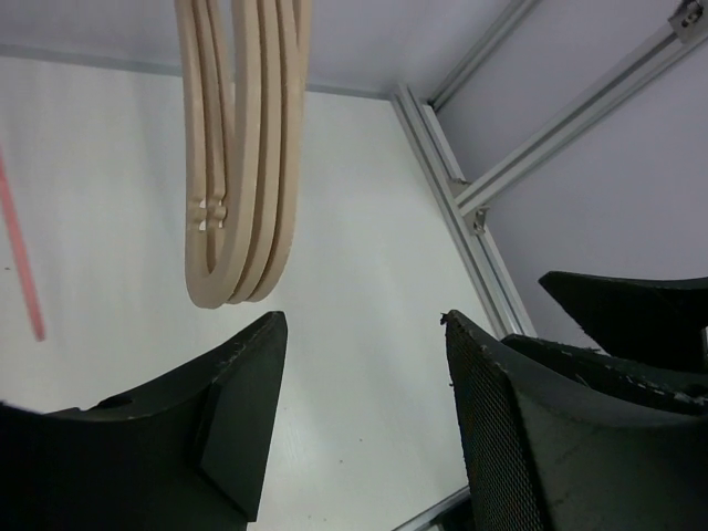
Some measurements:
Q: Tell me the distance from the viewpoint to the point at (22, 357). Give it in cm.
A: Approximately 42.6 cm.
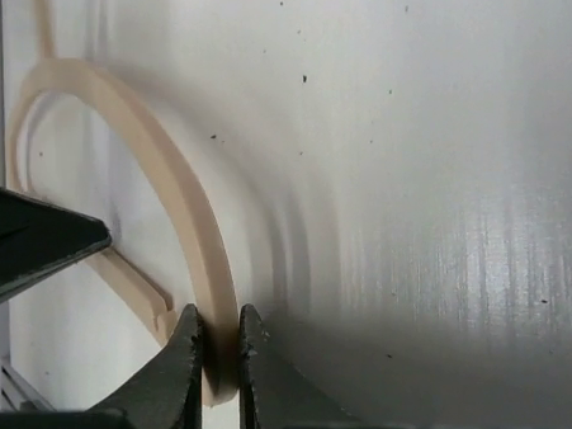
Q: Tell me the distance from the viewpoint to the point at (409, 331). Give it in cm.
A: Approximately 10.6 cm.
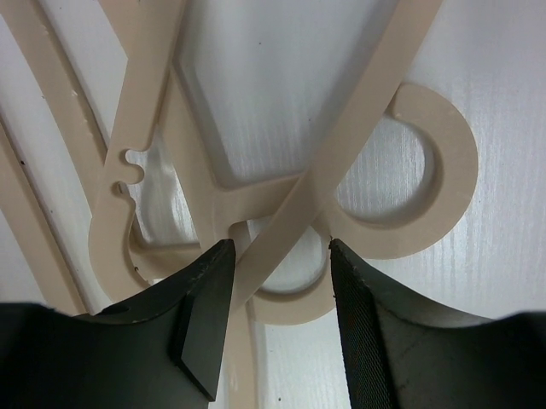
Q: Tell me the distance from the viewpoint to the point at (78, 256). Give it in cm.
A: Approximately 18.1 cm.
